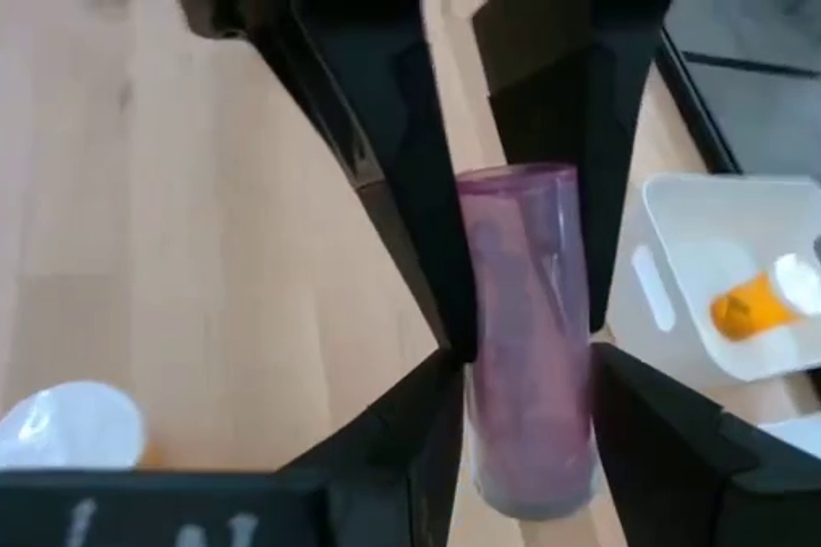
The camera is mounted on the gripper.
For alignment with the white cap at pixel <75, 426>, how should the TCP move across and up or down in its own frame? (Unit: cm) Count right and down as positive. -15.6, 5.8
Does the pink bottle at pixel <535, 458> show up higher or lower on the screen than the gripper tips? lower
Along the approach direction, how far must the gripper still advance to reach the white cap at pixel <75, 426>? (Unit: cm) 6.2
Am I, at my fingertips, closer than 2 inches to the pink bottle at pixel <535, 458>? yep
